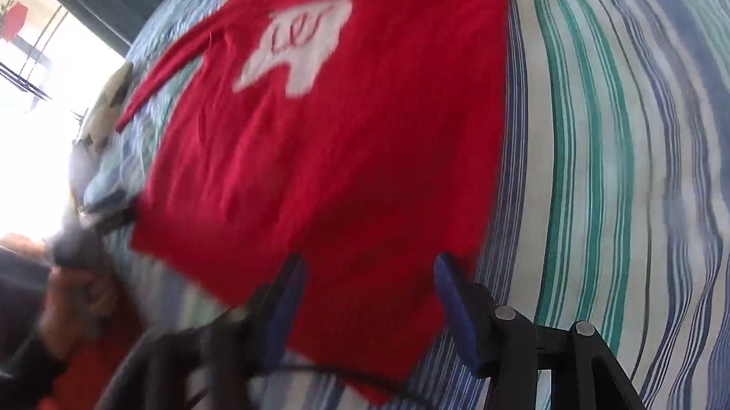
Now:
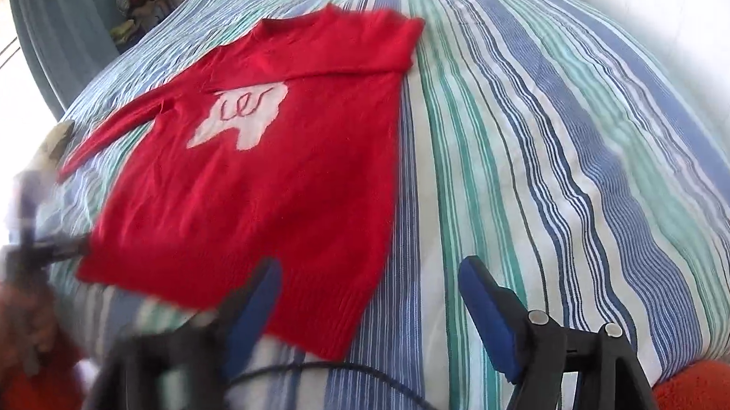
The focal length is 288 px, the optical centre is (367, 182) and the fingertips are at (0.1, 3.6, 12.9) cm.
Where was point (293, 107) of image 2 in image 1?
[358, 34]
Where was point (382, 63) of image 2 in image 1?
out of view
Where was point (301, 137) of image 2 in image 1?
[369, 77]
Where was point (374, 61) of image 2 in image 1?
out of view
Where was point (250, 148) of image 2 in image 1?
[303, 93]
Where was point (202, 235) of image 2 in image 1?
[244, 212]
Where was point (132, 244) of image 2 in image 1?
[177, 214]
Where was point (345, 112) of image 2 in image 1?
[430, 42]
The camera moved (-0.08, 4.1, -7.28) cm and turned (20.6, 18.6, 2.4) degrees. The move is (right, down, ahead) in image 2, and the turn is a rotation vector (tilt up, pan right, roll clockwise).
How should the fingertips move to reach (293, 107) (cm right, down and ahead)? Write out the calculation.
Match in image 1: (358, 34)
Lens distortion: too large to triangulate
Depth ~ 28.4 cm
Right of the camera ~ -7.7 cm
Down from the camera ~ -7.7 cm
Offset = (right, down, depth) - fingertips = (-7.7, -7.7, 28.4) - (0.1, 3.6, 12.9) = (-7.8, -11.3, 15.5) cm
Would the fingertips close on that exact spot? no
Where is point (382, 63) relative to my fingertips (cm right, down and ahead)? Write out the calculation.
Match in image 1: out of view, so can't triangulate
Depth ~ 30.9 cm
Right of the camera ~ 1.7 cm
Down from the camera ~ -13.6 cm
Offset = (right, down, depth) - fingertips = (1.7, -13.6, 30.9) - (0.1, 3.6, 12.9) = (1.6, -17.2, 18.0) cm
Would the fingertips close on that exact spot? no
